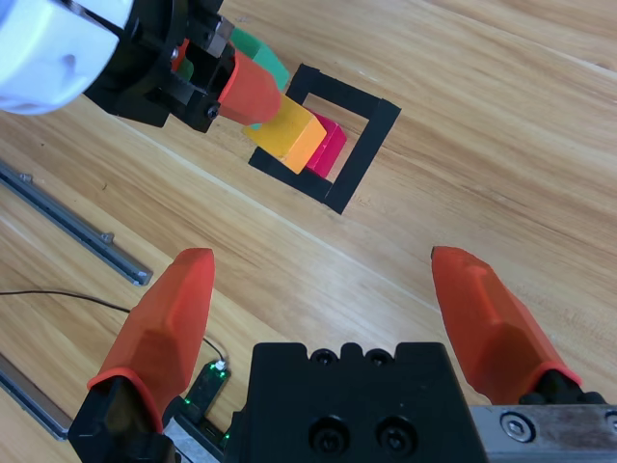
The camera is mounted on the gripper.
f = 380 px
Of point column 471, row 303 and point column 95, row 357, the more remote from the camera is point column 95, row 357.
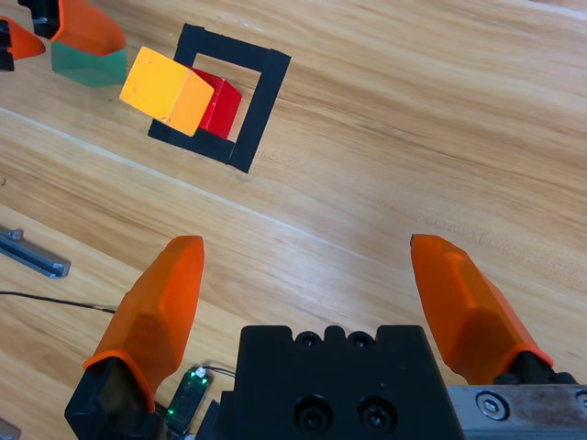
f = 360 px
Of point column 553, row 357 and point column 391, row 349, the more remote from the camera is point column 553, row 357.
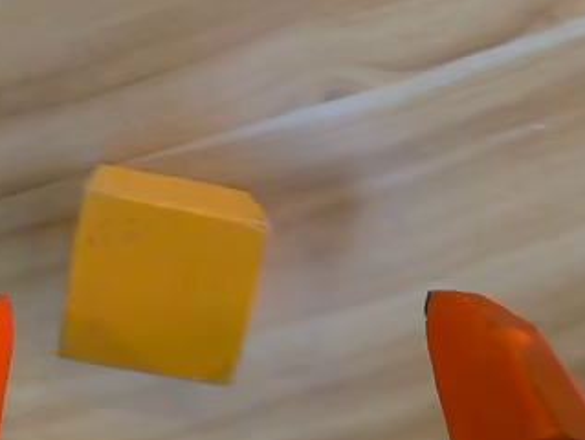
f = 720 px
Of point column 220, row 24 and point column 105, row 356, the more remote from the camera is point column 220, row 24.
